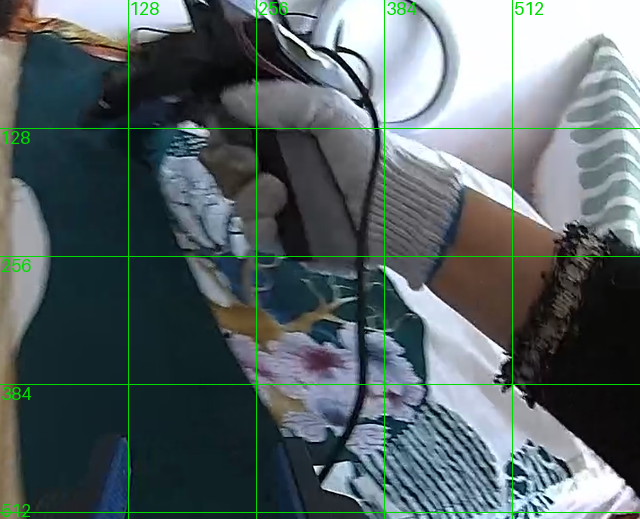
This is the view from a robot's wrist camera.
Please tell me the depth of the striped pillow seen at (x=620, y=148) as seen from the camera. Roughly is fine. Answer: Roughly 883 mm
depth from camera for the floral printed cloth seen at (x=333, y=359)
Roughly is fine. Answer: Roughly 310 mm
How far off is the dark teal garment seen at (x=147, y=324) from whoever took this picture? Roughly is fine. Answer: Roughly 255 mm
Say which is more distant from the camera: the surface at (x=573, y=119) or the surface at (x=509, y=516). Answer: The surface at (x=573, y=119)
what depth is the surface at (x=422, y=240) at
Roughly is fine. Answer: Roughly 265 mm
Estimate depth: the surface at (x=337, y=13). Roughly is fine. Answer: Roughly 680 mm
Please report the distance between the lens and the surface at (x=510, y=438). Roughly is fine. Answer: Roughly 338 mm
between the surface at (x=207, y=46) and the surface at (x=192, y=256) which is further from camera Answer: The surface at (x=192, y=256)
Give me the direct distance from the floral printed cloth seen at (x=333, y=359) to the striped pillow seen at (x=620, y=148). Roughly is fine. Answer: Roughly 869 mm
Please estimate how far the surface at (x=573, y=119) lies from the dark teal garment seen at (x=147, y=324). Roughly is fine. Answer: Roughly 964 mm
